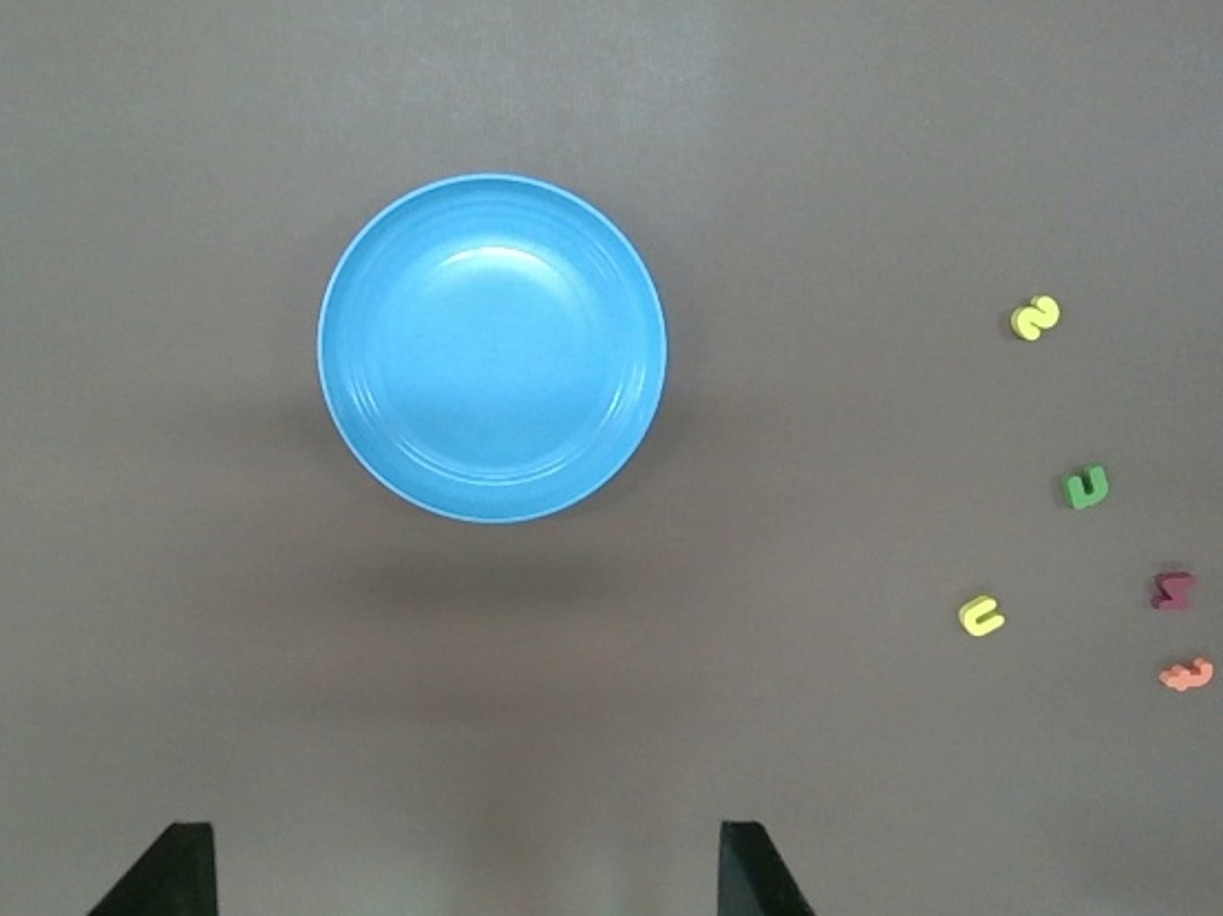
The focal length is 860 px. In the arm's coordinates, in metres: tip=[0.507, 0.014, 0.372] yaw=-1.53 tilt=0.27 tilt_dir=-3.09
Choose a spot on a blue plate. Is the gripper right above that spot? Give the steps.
Blue plate: at (495, 318)
Spot straight below the gripper: (502, 401)
Error right in the image: about -0.003 m
Error up in the image: about 0.049 m
Image right, in the arm's axes = (cos(yaw), sin(yaw)) = (cos(-1.53), sin(-1.53)) = (0.041, -0.999)
Image up, in the arm's axes = (-sin(yaw), cos(yaw)) = (0.999, 0.041)
Move = error right * image right + error up * image up = -0.003 * (0.041, -0.999) + 0.049 * (0.999, 0.041) = (0.049, 0.005) m
New position = tip + move = (0.507, 0.014) + (0.049, 0.005) = (0.556, 0.019) m
Length of the move = sqrt(0.049^2 + 0.005^2) = 0.049 m
Lined up (within 0.02 m)? 0.049 >= 0.02, so no
